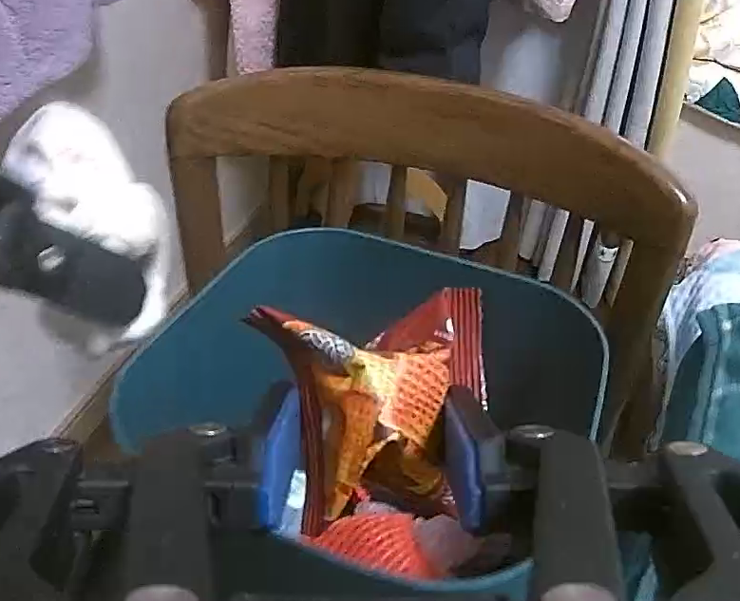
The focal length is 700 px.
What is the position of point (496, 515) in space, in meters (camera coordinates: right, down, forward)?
(0.018, 0.032, 0.100)

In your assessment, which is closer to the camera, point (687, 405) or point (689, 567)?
point (689, 567)

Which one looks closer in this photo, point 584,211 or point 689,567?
point 689,567

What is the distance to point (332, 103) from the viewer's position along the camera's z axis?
0.58 meters

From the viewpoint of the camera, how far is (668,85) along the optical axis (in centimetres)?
125.5

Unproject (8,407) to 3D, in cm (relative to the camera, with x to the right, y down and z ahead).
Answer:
(-56.6, 17.9, 100.3)

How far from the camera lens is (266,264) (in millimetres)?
449

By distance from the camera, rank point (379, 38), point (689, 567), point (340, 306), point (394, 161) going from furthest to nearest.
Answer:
point (379, 38) > point (394, 161) > point (340, 306) > point (689, 567)

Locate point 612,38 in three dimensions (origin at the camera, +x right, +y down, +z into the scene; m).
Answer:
(0.466, -0.495, 1.234)

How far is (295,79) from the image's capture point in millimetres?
572

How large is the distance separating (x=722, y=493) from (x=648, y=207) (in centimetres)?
48.2

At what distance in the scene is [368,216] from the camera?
1541 millimetres

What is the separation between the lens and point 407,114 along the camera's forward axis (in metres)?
0.58

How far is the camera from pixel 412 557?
459mm

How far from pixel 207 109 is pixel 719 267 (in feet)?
2.28

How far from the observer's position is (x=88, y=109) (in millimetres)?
995

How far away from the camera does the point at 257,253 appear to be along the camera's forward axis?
44.0 cm

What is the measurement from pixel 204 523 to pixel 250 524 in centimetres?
2.5

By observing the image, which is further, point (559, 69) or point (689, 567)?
point (559, 69)

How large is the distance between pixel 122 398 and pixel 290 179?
57.89 inches

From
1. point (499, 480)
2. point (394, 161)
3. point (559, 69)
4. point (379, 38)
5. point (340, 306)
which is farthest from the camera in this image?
point (559, 69)

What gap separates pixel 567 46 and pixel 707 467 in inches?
57.57

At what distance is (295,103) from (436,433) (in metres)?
0.49
